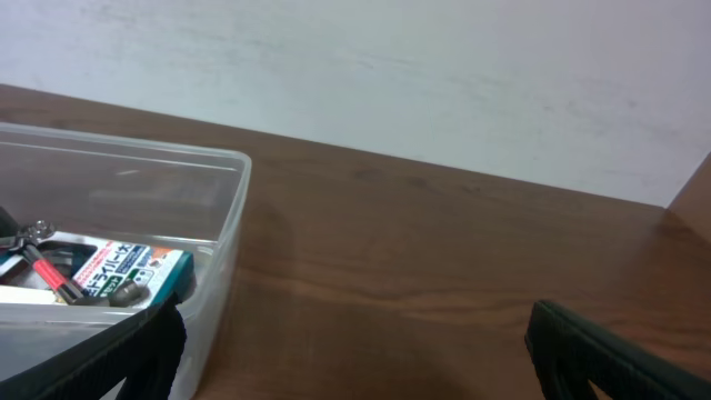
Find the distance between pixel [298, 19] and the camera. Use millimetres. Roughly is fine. approximately 505 mm
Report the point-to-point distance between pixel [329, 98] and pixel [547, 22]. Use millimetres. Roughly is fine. approximately 324 mm
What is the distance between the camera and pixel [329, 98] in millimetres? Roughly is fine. approximately 562 mm
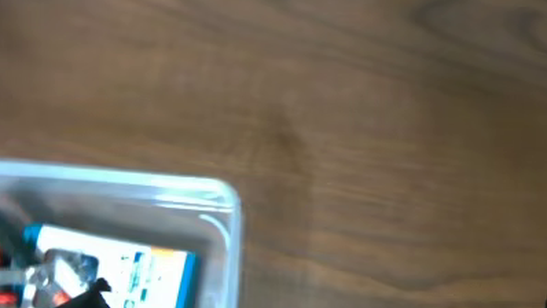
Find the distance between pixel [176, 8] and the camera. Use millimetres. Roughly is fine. approximately 428 mm
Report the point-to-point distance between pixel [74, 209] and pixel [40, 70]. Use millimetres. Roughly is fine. approximately 133 mm
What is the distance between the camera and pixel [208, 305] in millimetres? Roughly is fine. approximately 369 mm
